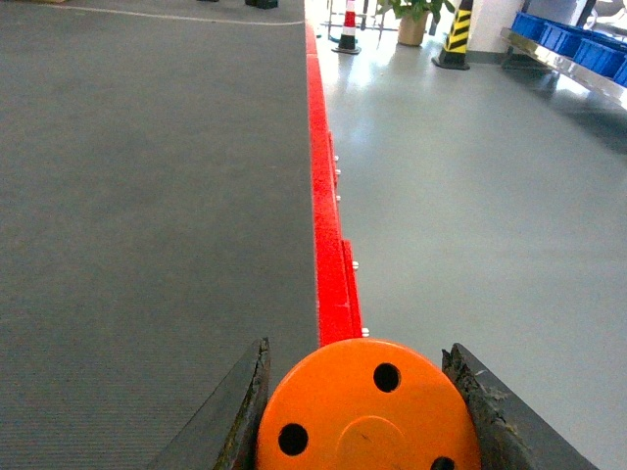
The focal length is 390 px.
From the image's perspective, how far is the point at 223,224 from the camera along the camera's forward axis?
1.439 ft

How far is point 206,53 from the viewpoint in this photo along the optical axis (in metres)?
0.923

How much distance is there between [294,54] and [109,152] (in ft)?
1.913

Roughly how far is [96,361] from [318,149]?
0.421 meters

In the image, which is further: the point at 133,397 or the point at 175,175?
the point at 175,175

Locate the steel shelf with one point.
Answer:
[558, 61]

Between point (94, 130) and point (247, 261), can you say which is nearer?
point (247, 261)

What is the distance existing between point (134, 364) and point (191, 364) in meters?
0.042

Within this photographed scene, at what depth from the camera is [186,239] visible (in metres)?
0.414

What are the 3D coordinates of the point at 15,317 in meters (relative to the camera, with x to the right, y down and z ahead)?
(-0.250, 0.061, 0.321)

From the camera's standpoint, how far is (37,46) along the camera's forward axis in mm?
876

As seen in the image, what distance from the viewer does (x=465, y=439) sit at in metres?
0.075

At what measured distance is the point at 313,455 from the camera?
7.2 cm

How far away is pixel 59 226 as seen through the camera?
0.414 metres

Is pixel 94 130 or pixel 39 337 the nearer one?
pixel 39 337

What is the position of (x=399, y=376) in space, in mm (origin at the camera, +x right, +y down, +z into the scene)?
(16, 27, 79)

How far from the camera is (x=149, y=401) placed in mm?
276

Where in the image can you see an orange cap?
(367, 416)

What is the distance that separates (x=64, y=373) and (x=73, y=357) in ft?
0.044
